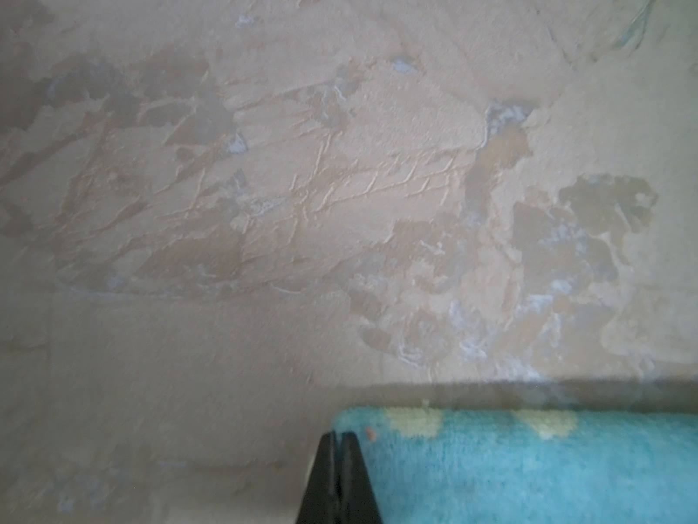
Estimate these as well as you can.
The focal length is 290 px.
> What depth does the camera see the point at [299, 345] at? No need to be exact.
about 4 in
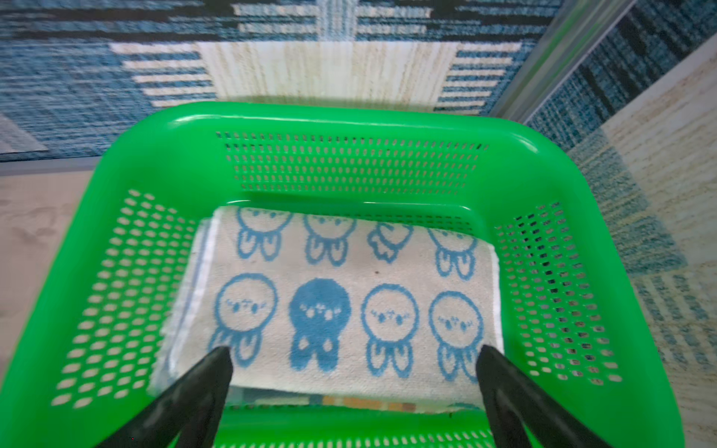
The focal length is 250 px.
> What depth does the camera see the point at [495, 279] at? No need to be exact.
about 9 in
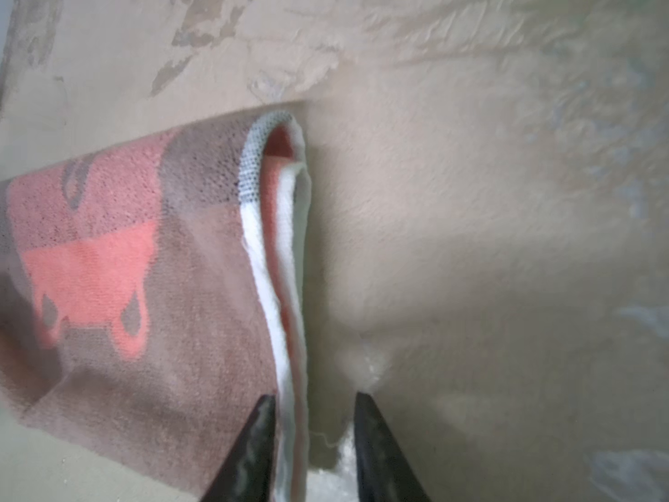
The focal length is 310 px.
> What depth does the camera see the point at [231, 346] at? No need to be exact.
about 5 in
